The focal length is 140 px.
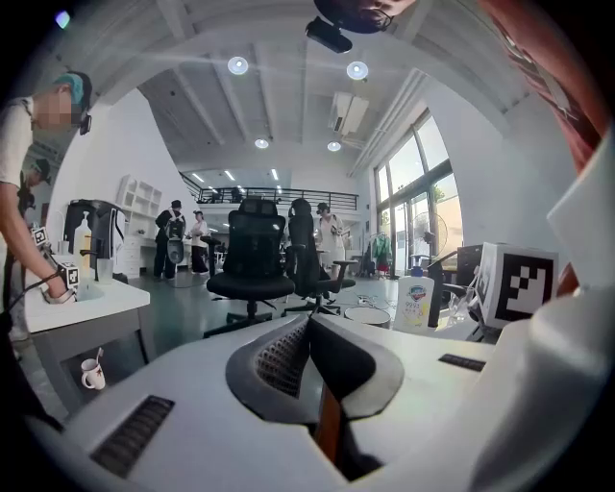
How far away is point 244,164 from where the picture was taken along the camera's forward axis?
21.008ft

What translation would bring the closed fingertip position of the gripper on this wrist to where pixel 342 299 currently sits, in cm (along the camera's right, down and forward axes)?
(58.1, 84.4, 210.7)

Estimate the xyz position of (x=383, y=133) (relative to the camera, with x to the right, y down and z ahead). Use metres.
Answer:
(2.646, -3.752, 3.899)

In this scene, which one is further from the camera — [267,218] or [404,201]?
[404,201]

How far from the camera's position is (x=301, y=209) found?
128.0 centimetres

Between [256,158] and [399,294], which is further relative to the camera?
[256,158]

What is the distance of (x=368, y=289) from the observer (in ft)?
9.563

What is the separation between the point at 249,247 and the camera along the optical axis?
1.205m

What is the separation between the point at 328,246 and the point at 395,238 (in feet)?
10.317

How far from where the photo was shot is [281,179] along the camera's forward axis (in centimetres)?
723.0

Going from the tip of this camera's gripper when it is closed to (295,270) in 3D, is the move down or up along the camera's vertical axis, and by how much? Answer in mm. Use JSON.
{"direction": "down", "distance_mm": 190}

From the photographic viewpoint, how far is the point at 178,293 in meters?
1.597

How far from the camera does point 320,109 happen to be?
435.0 cm

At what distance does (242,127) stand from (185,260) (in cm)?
600.6

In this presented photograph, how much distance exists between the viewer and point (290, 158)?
21.489 feet

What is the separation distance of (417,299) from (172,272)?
3457 millimetres

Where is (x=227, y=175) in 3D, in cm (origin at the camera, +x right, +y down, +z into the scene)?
(-411.5, -358.1, 671.6)

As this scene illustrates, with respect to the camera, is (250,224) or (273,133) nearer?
(250,224)

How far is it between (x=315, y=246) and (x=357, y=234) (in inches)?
233.69

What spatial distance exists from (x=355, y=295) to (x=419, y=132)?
479.2 centimetres

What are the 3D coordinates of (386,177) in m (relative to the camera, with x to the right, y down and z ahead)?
(3.017, -2.475, 4.766)

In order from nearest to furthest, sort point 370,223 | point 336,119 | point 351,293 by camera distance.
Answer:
1. point 351,293
2. point 336,119
3. point 370,223

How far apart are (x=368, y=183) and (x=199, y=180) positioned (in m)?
8.585

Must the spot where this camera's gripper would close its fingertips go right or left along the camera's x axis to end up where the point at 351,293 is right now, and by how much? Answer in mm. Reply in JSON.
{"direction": "right", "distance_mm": 845}

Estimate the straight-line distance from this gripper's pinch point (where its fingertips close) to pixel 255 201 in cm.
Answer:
137.8

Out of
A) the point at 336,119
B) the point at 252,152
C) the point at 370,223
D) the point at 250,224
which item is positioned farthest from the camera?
the point at 252,152

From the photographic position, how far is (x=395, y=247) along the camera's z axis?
4.345m
